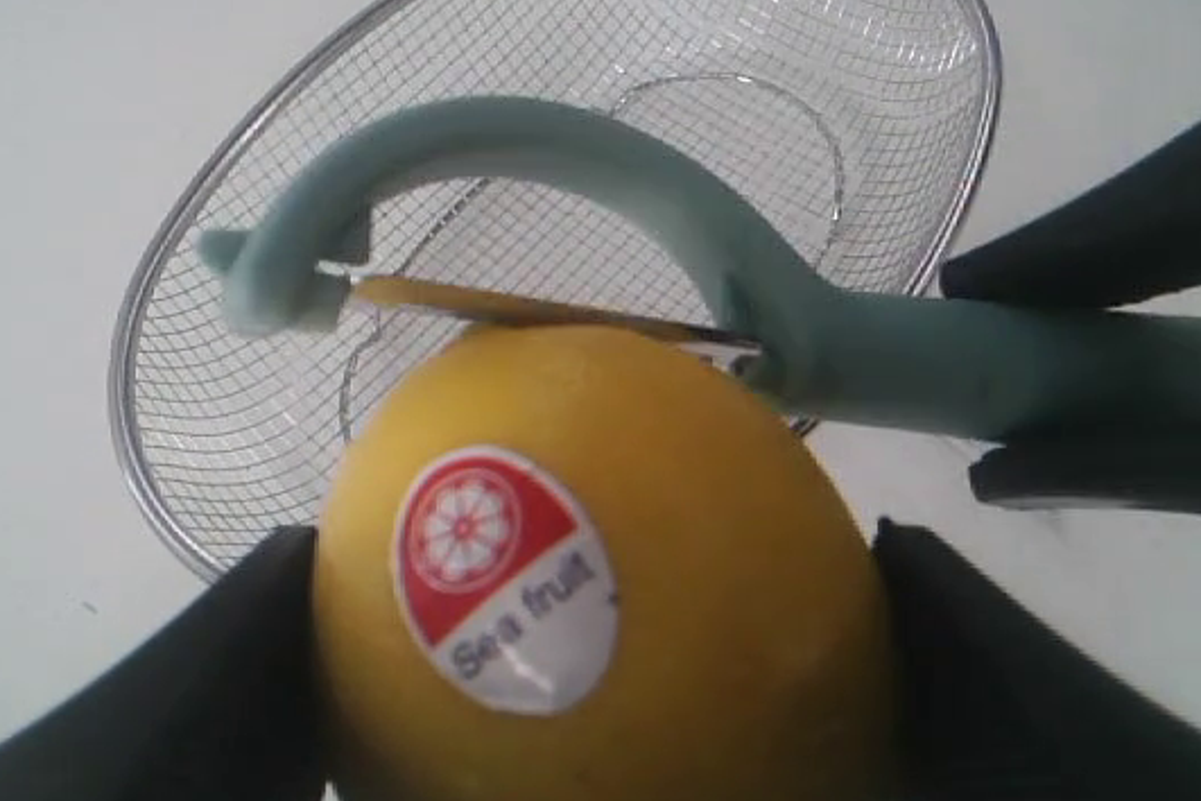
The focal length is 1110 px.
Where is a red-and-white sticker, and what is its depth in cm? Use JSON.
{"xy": [505, 575], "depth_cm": 9.2}
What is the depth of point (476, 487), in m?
0.095
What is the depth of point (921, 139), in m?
0.388
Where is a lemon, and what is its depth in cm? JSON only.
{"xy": [591, 607], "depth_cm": 9.1}
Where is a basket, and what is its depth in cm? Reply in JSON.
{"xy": [955, 32], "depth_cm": 37.4}
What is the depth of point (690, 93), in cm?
43.8
